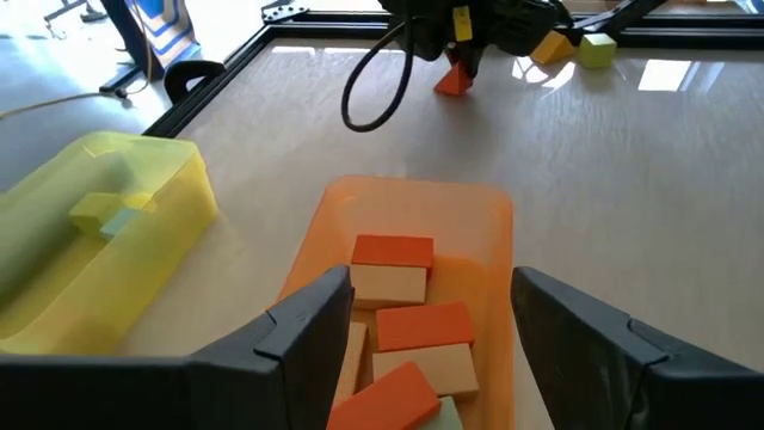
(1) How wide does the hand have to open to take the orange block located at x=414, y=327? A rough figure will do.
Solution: roughly 1 inch
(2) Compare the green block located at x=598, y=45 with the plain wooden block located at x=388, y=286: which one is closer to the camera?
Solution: The plain wooden block is nearer.
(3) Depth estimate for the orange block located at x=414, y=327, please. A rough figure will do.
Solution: Roughly 10 inches from the viewpoint.
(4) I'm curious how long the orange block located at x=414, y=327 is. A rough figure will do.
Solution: Roughly 2 inches.
